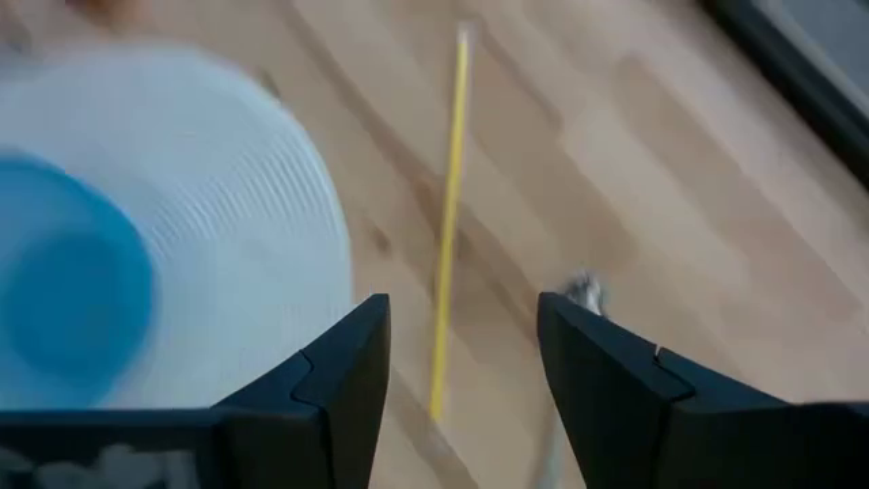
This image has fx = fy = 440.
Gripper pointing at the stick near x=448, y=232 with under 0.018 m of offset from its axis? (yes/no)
no
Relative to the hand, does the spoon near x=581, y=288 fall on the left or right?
right
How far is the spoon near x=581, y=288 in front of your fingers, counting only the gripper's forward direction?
6.2 in
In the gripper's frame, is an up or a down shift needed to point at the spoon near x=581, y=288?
down
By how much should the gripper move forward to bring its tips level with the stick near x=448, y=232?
7.3 in
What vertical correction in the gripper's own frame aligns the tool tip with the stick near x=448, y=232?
down by 1.7 in
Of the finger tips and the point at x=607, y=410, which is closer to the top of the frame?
the finger tips
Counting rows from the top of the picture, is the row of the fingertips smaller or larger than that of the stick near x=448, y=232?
larger
